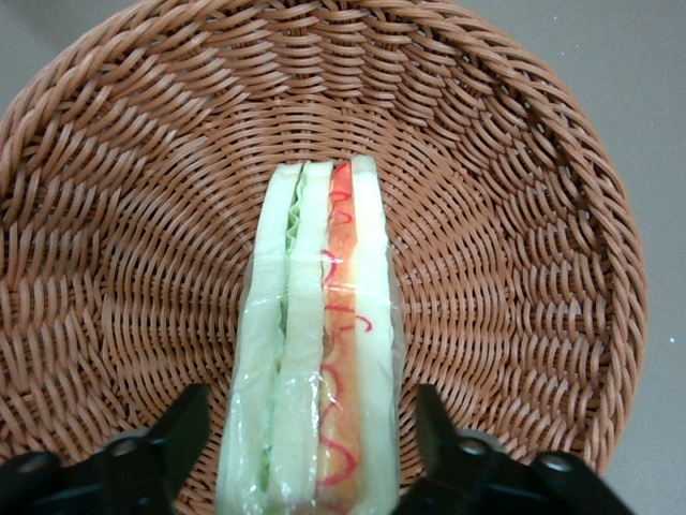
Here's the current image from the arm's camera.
fingertips to the basket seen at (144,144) along approach axis - 0.055 metres.
sideways alignment to the basket - 0.085 metres left.
Image vertical correction to aim the gripper at the basket - Up.
